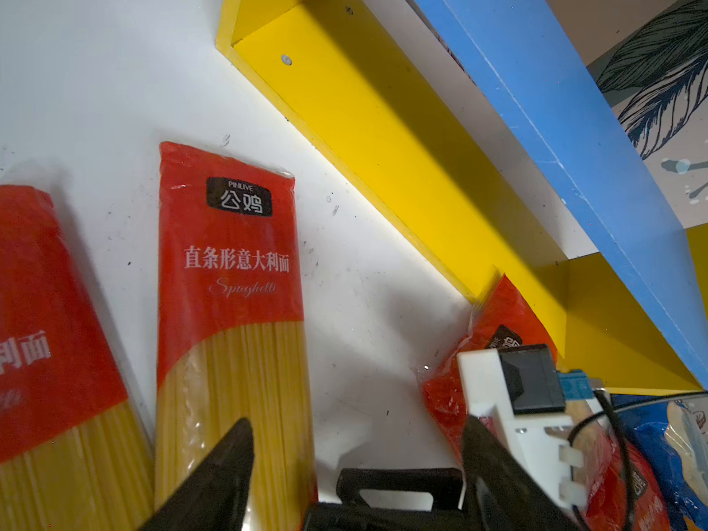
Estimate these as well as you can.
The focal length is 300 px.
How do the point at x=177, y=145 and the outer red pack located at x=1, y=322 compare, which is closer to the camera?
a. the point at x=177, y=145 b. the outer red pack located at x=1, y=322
b.

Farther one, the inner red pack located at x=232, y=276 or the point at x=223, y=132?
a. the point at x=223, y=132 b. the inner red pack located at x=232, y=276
a.

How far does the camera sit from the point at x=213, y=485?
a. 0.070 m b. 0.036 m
a.

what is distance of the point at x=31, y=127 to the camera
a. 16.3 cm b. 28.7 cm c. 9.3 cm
a.

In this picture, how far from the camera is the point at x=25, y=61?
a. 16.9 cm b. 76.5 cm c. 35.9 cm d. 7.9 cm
a.

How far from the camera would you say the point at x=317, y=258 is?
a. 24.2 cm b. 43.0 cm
a.

